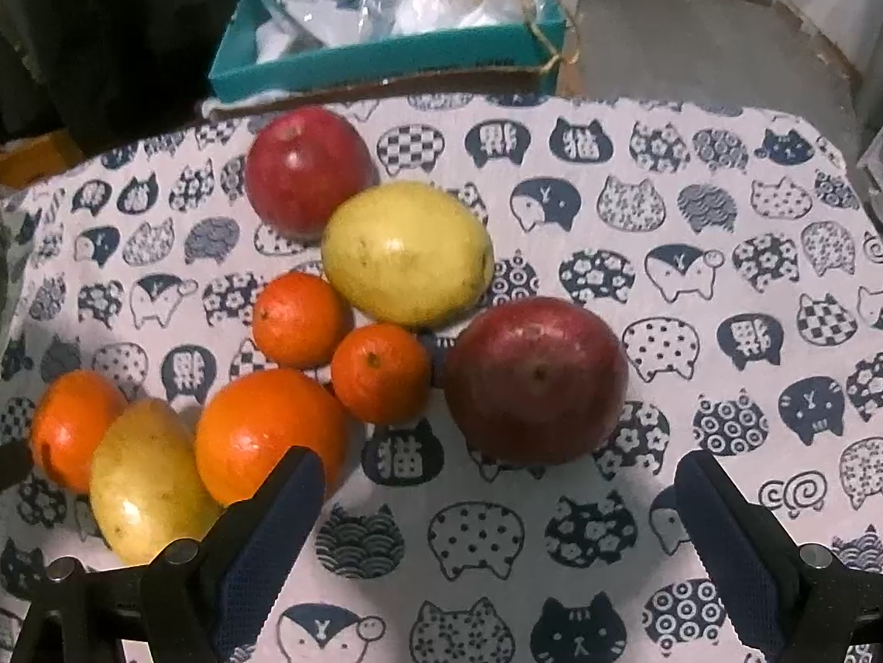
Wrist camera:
How much distance separates the camera from the orange near (x=268, y=412)? Tell me briefly.
Maybe 161 mm.

gripper aperture needed for the fruit near (x=405, y=250)? Tell me briefly.
72 mm, roughly.

What's the dark red apple near (x=534, y=376)'s width? Tell me briefly.
It's about 70 mm across.

